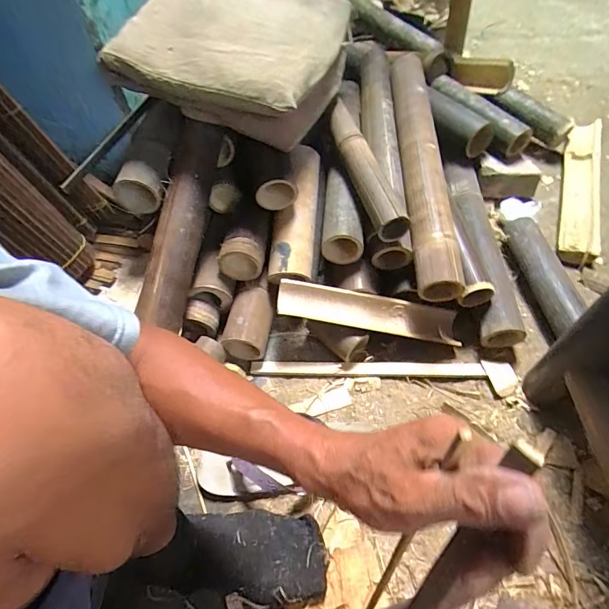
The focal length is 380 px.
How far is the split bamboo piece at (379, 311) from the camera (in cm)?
62.1
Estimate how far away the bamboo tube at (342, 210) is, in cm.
65.6
